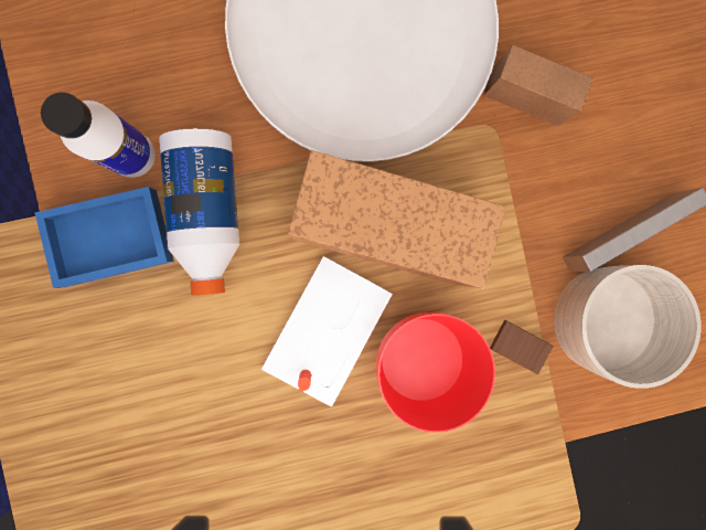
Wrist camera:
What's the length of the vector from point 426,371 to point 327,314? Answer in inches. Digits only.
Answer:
4
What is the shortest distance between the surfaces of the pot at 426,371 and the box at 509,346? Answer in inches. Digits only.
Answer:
1
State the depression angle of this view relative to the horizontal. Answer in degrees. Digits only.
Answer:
87
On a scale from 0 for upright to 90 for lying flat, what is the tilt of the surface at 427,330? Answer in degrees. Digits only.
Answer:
90
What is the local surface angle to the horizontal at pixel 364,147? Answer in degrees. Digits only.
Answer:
25
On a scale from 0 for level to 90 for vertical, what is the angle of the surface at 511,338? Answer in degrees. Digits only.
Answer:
0
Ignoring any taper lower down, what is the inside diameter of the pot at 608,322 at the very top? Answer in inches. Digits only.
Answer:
4
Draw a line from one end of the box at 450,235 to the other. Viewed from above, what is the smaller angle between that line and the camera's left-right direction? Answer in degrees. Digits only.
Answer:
15
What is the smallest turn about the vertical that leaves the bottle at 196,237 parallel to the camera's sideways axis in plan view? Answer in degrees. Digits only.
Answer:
85
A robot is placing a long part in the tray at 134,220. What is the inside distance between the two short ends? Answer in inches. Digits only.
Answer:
4
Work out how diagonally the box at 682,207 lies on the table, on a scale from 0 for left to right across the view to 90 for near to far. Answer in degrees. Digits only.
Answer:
29
